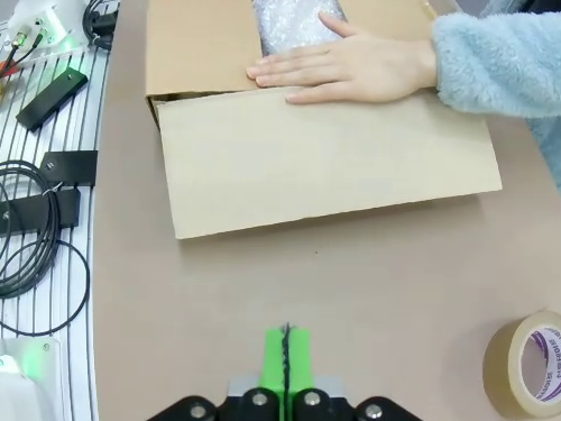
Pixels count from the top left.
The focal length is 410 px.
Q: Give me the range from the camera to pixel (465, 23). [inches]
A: 12.9 in
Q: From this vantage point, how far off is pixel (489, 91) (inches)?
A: 13.1 in
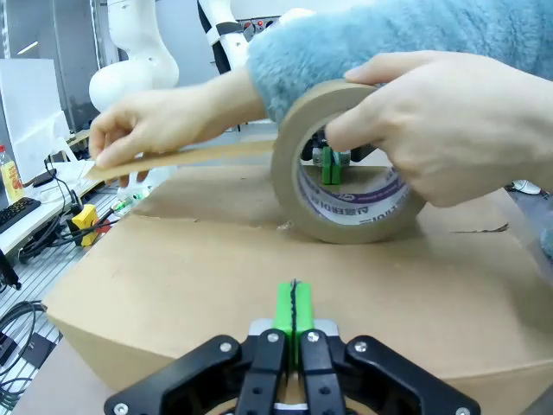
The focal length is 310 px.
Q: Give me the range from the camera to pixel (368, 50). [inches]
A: 7.7 in
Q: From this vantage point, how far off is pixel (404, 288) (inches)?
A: 6.7 in
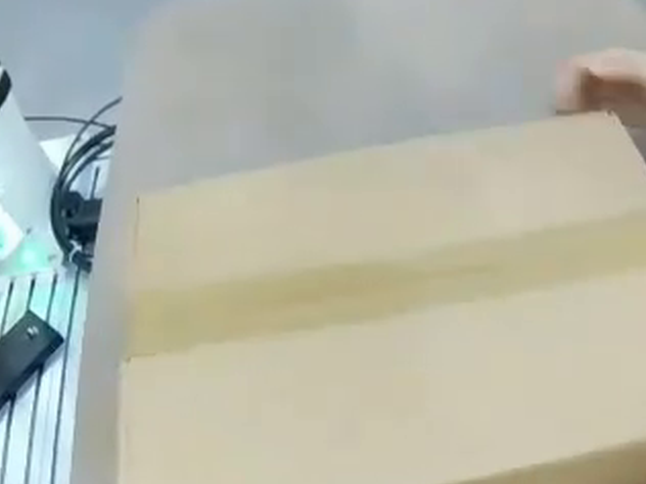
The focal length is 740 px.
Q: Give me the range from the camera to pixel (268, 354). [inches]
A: 16.0 in
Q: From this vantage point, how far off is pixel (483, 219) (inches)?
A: 17.7 in
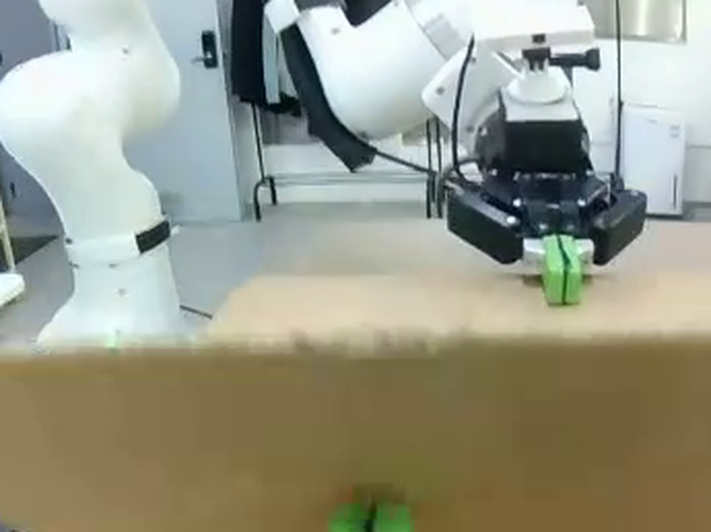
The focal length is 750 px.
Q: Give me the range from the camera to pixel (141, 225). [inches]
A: 29.6 in
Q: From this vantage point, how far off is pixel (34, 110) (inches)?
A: 24.7 in
